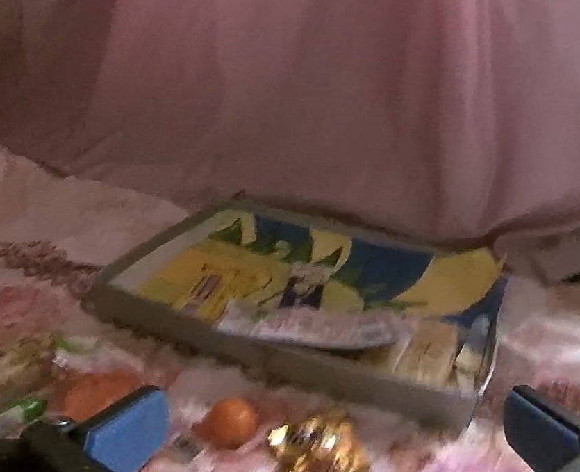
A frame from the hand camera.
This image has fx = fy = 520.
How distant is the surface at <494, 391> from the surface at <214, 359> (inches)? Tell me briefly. Around 9.4 inches, point to point.
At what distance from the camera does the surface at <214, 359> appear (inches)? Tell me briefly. Maybe 17.1 inches.
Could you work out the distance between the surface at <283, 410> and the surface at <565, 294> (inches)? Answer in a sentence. The distance is about 15.5 inches.
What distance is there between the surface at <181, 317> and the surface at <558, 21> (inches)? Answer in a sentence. It comes to 21.1 inches.
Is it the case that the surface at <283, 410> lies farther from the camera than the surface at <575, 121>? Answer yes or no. No
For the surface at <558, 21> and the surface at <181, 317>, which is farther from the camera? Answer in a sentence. The surface at <558, 21> is further away.
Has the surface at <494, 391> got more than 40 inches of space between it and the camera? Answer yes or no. No
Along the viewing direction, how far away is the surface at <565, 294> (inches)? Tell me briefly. 22.5 inches.
